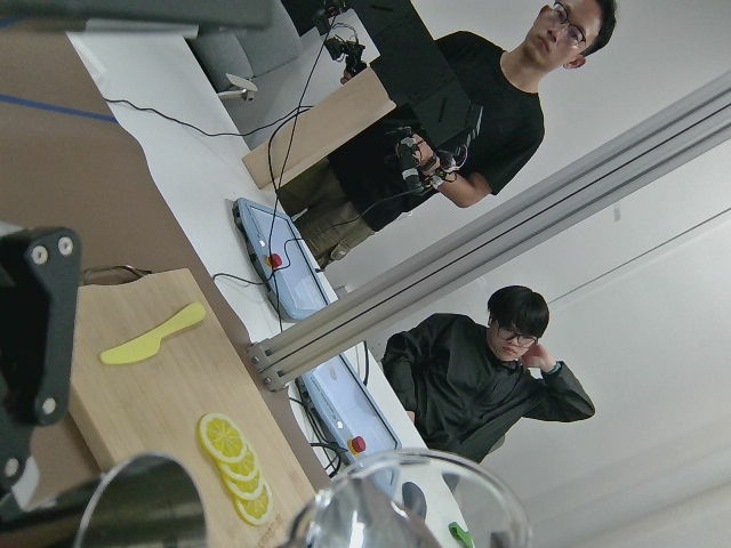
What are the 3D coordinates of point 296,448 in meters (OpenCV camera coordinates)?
(-0.091, 0.227, 0.682)

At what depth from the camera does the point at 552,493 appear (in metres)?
2.650

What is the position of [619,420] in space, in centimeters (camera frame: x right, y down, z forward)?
(121.1, 71.3, 252.8)

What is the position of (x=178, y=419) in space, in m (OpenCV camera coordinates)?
(-0.182, 0.143, 0.512)

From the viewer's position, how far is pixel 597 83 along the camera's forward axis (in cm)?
233.0

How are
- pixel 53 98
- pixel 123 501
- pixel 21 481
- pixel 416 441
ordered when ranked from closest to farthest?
1. pixel 123 501
2. pixel 21 481
3. pixel 53 98
4. pixel 416 441

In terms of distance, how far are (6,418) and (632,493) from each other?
2.730 metres

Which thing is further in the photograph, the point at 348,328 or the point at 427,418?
the point at 427,418

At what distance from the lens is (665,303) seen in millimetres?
2398

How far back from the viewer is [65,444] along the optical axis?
16.38 inches

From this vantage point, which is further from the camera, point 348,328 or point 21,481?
point 348,328

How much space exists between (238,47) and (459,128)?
1496mm

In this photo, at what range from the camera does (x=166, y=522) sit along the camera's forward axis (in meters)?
0.121

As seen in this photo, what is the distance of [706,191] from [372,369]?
183.2 centimetres

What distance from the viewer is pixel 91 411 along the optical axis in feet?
1.419

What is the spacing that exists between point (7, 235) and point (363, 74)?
1198 millimetres

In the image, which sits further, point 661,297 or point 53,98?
point 661,297

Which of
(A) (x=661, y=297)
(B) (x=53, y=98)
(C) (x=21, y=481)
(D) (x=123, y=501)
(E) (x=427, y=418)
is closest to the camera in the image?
(D) (x=123, y=501)

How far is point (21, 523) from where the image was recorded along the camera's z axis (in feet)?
0.342

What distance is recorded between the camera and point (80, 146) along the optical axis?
2.053 ft

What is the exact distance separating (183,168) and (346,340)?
1.940 feet

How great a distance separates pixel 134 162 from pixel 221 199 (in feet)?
1.367

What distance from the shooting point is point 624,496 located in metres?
2.360
